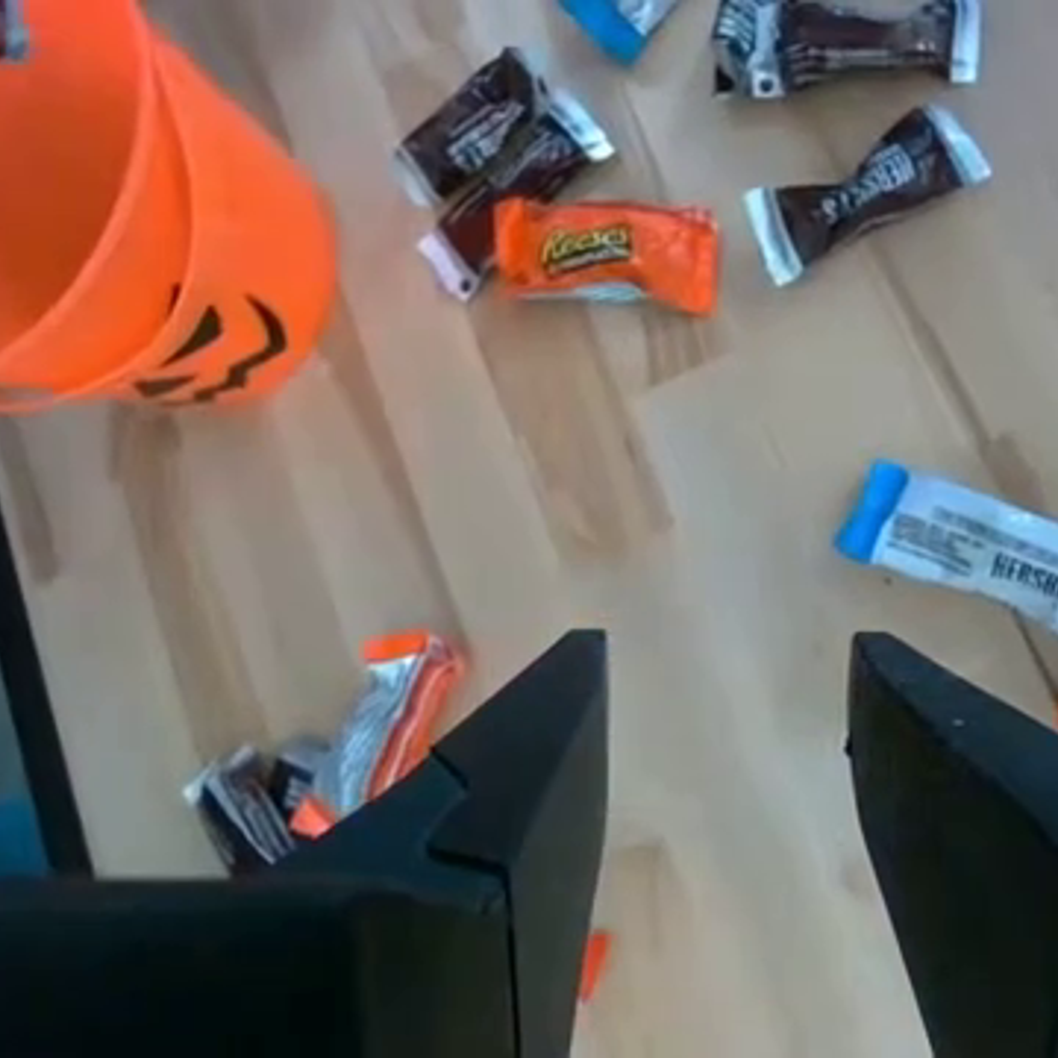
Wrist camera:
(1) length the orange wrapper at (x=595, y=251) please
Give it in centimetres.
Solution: About 7.7 cm
